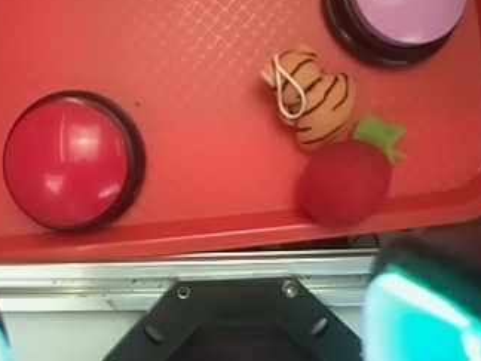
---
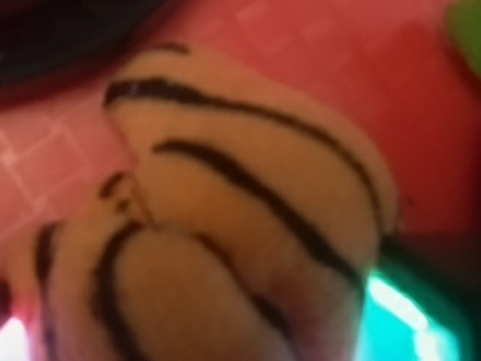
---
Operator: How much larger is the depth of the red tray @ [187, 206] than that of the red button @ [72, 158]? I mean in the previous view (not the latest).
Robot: 4.4 centimeters
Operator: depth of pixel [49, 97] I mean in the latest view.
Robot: 7.1 centimeters
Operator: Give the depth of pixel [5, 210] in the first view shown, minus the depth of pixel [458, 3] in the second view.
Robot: 21.2 centimeters
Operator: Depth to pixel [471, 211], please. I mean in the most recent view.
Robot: 8.6 centimeters
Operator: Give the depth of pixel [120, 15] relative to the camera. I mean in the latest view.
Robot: 6.5 centimeters
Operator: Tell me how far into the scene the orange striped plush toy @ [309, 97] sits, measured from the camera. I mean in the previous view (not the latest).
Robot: 28.2 centimeters
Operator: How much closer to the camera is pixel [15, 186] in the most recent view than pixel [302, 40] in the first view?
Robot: 24.4 centimeters
